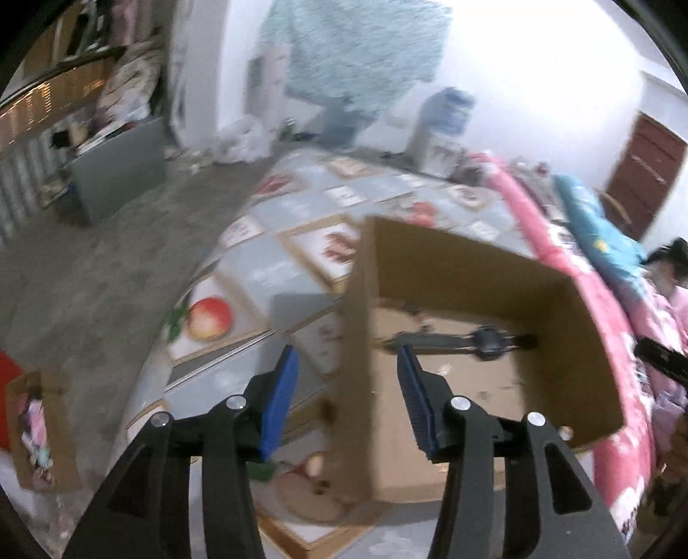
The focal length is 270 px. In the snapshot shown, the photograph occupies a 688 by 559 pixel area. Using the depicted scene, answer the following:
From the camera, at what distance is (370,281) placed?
188 millimetres

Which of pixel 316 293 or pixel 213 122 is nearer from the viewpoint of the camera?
pixel 316 293

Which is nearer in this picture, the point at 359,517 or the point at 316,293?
the point at 359,517

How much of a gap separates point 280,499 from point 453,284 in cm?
28.0

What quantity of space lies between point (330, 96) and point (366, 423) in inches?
83.12

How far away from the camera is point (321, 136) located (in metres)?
1.837

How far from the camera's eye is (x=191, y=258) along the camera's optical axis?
2.917 ft

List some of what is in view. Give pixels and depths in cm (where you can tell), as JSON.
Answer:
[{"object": "grey board", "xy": [116, 172]}, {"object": "pink-edged strap", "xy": [437, 343], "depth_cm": 27.5}, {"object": "open cardboard box", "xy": [572, 344]}, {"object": "mat", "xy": [280, 271], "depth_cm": 31.0}]

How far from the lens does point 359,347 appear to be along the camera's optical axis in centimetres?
18.1

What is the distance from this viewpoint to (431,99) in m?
1.546

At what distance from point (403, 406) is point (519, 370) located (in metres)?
0.182

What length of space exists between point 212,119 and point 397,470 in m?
1.871

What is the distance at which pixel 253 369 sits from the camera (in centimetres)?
23.0

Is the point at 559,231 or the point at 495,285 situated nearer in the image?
the point at 495,285

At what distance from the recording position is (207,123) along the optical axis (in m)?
1.288

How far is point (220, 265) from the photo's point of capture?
0.296 metres

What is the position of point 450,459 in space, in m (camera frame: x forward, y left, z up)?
(0.061, -0.031, -0.049)

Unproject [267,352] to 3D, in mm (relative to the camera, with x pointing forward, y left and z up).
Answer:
(244, 74, -61)
